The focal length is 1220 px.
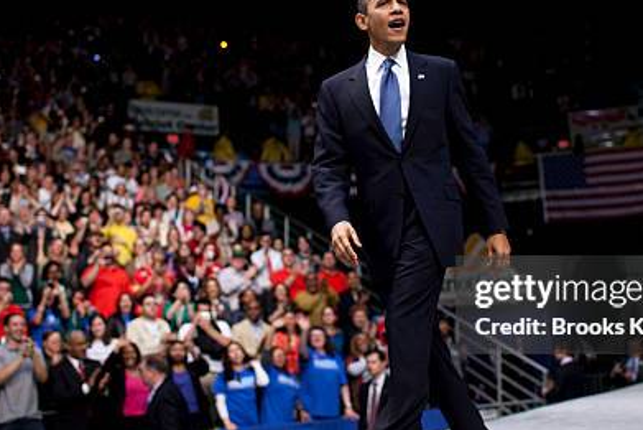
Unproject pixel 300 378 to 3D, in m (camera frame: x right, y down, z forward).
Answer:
(-0.19, 1.47, 11.06)

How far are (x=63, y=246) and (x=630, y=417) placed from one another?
671 cm

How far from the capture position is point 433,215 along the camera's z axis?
3953 millimetres

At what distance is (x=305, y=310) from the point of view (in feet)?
42.3

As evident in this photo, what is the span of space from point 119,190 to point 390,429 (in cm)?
1076

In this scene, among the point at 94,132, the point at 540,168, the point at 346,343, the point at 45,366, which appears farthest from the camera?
the point at 540,168

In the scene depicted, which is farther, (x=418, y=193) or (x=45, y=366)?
(x=45, y=366)

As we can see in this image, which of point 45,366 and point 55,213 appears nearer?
point 45,366

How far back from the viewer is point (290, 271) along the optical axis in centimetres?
1421

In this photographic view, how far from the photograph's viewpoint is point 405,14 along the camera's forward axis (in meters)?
4.05

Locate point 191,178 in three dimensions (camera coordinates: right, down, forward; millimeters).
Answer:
(-1879, -525, 17744)

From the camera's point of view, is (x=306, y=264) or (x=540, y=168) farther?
(x=540, y=168)

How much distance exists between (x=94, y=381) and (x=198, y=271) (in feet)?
11.6

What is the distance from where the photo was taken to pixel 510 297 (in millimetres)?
14153

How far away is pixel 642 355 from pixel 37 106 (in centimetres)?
865

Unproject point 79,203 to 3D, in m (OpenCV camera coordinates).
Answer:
(-2.69, -0.13, 13.69)

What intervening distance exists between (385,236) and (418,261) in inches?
5.4

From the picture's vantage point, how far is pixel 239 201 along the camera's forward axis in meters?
18.4

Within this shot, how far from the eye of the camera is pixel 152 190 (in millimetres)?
15073

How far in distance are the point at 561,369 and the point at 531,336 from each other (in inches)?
20.3

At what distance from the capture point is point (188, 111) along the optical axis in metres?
20.0

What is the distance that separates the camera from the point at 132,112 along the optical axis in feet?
63.4

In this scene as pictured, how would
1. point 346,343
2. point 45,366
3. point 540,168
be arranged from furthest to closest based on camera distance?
point 540,168
point 346,343
point 45,366
